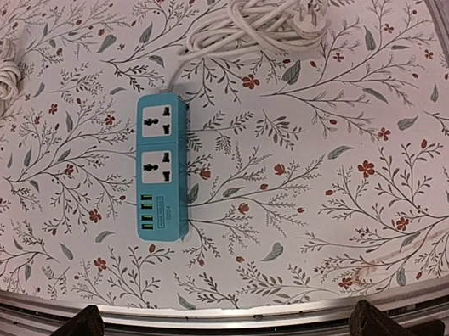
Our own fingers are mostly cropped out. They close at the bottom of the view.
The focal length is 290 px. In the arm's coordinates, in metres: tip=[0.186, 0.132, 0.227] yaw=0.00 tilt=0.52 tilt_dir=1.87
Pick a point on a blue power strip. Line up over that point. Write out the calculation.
Blue power strip: at (162, 181)
Going straight down, the gripper lands at: (259, 235)
Error right in the picture ≈ -0.097 m
Error up in the picture ≈ 0.060 m
Picture right, in the arm's axes = (cos(yaw), sin(yaw)) = (cos(0.00), sin(0.00)) = (1.000, 0.000)
Picture up, in the arm's axes = (-sin(yaw), cos(yaw)) = (0.000, 1.000)
Move = error right × picture right + error up × picture up = -0.097 × (1.000, 0.000) + 0.060 × (0.000, 1.000) = (-0.097, 0.060) m
Goal = tip + move = (0.186, 0.132) + (-0.097, 0.060) = (0.089, 0.192) m
Distance to move = √((-0.097)² + 0.060²) = 0.114 m
Lined up before moving (within 0.02 m)? 0.114 ≥ 0.02, so no
